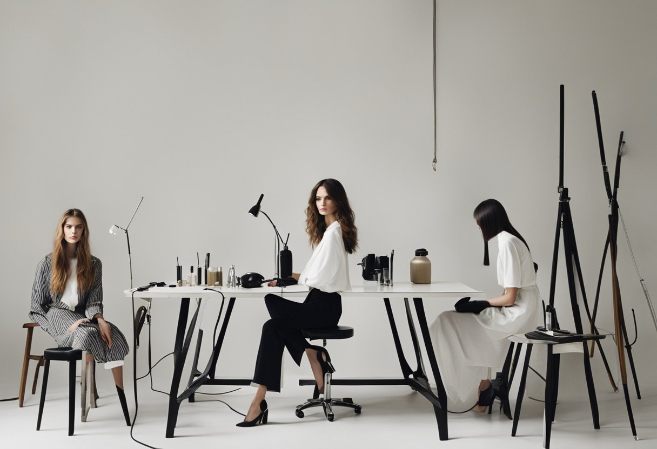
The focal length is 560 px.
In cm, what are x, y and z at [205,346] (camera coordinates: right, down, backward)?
(-99, 98, -450)

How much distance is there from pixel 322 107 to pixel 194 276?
175 cm

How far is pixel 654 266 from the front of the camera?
14.1 feet

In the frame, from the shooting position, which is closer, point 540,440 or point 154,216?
point 540,440

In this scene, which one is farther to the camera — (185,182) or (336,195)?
(185,182)

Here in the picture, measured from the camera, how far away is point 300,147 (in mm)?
4457

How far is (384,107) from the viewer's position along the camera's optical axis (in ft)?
14.6

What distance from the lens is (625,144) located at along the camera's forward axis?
14.3ft

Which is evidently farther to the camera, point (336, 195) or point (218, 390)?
point (218, 390)

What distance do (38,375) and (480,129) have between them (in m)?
3.87

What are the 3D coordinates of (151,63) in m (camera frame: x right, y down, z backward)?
(-1.43, -1.30, -4.52)

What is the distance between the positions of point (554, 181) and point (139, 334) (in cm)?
334

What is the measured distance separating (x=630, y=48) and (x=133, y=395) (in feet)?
15.1

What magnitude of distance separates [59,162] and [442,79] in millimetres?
3139

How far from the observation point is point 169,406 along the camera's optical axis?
3.06 meters

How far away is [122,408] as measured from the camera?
346 centimetres

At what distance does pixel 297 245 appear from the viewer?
14.5 ft

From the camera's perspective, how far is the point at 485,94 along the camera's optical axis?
4.41 m

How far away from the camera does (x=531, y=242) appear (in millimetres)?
4367

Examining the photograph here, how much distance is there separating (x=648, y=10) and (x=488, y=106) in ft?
4.81

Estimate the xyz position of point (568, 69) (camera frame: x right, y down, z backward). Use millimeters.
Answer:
(1895, -1221, -4410)
